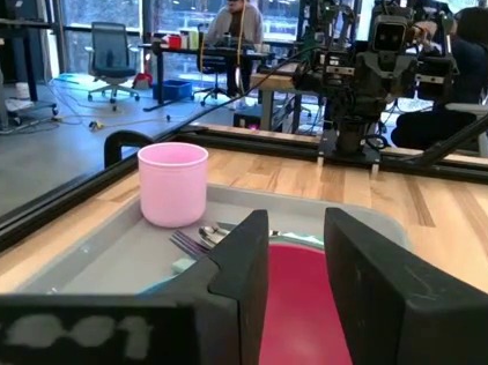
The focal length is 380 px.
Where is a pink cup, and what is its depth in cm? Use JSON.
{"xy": [169, 201], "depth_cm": 45.4}
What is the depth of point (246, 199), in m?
0.55
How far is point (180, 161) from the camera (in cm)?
50.0
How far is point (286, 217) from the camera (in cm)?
52.3
